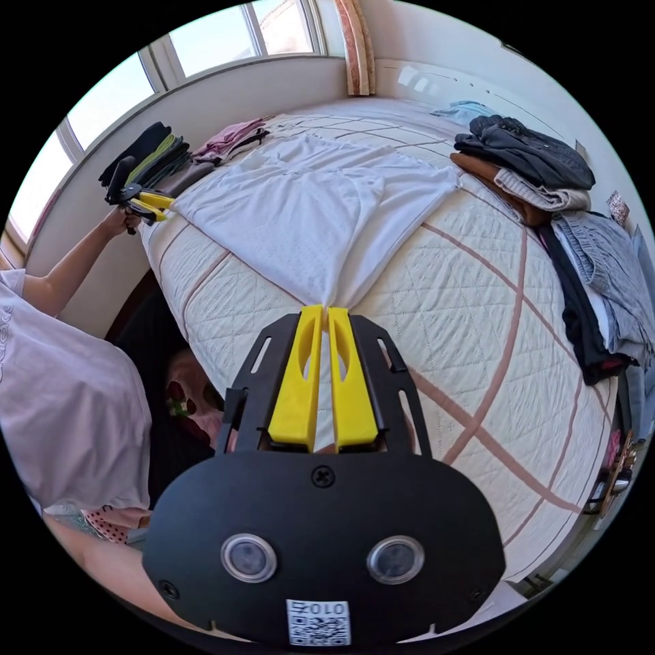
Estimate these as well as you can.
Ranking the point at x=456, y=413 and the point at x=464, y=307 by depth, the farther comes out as the point at x=464, y=307.
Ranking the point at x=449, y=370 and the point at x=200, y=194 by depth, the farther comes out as the point at x=200, y=194.
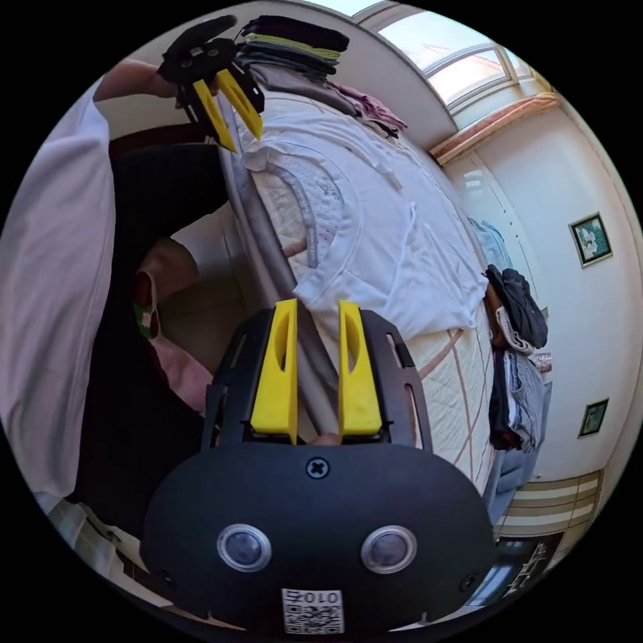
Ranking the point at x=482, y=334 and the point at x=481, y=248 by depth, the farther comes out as the point at x=481, y=248.
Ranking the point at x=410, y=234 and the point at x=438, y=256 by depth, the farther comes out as the point at x=438, y=256.
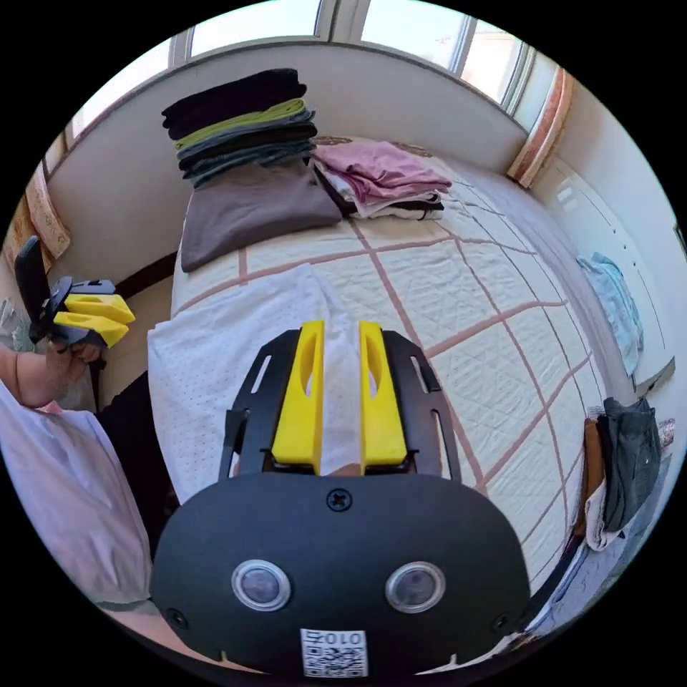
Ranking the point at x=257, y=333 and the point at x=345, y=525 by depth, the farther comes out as the point at x=257, y=333.
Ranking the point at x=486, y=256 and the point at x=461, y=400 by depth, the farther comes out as the point at x=486, y=256.
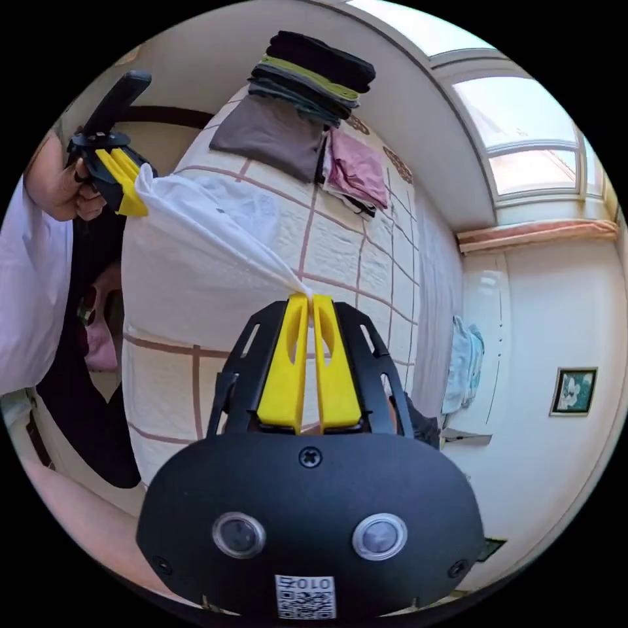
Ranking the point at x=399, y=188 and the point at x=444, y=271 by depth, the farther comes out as the point at x=444, y=271.
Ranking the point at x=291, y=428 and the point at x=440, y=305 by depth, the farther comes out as the point at x=440, y=305.
